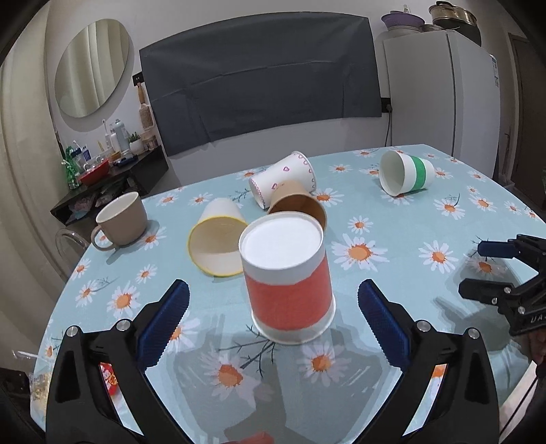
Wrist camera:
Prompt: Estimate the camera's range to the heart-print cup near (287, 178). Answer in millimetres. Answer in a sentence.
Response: The camera is separated from the heart-print cup near (287, 178) by 308 millimetres.

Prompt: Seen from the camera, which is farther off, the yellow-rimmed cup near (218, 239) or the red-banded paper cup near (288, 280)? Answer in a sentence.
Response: Comparing the yellow-rimmed cup near (218, 239) with the red-banded paper cup near (288, 280), the object at greater depth is the yellow-rimmed cup.

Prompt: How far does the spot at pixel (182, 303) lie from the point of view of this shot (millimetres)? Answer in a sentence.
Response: The distance from the camera to the spot at pixel (182, 303) is 100 millimetres.

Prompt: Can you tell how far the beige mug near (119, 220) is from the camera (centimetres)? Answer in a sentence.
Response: The distance from the camera to the beige mug near (119, 220) is 28.4 centimetres.

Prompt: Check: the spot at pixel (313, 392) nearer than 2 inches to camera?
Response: no

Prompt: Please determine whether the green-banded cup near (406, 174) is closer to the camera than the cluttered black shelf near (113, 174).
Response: yes

